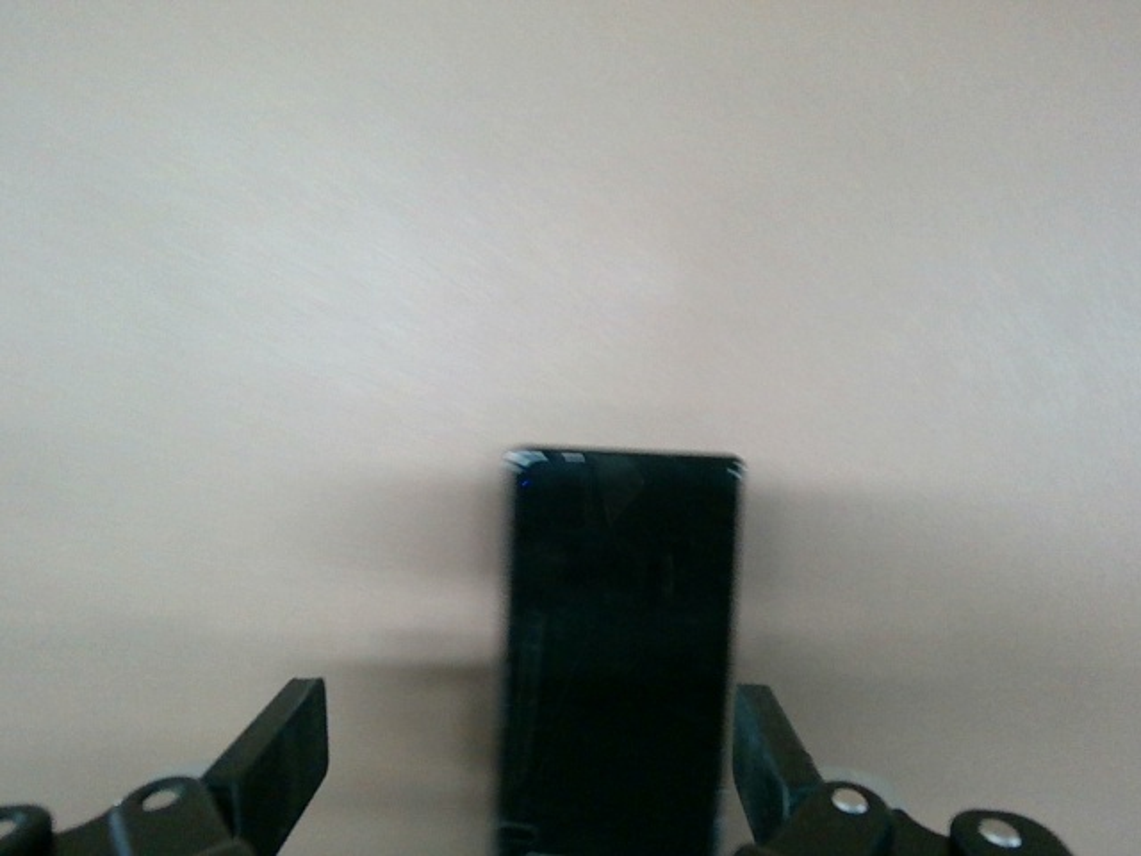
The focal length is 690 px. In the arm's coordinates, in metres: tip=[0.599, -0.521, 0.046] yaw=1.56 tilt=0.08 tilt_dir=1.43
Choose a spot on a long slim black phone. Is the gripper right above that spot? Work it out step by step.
Long slim black phone: pixel (619, 653)
Spot straight below the gripper: (532, 685)
Error right in the picture ≈ 0.022 m
Error up in the picture ≈ 0.008 m
Picture right, in the arm's axes = (cos(yaw), sin(yaw)) = (cos(1.56), sin(1.56)) = (0.011, 1.000)
Picture up, in the arm's axes = (-sin(yaw), cos(yaw)) = (-1.000, 0.011)
Move = error right × picture right + error up × picture up = 0.022 × (0.011, 1.000) + 0.008 × (-1.000, 0.011) = (-0.008, 0.022) m
Target = tip + move = (0.599, -0.521) + (-0.008, 0.022) = (0.591, -0.499) m
Distance to move = √((-0.008)² + 0.022²) = 0.023 m
Lined up (within 0.02 m)? 0.023 ≥ 0.02, so no
